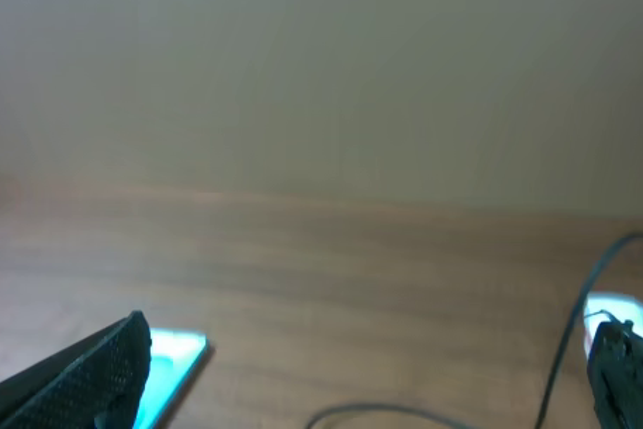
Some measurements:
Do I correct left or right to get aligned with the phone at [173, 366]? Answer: Looks like left.
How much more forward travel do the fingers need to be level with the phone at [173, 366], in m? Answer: Something like 0.218 meters.
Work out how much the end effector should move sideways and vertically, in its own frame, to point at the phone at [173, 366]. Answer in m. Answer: It's 0.174 meters left and 0.246 meters down.
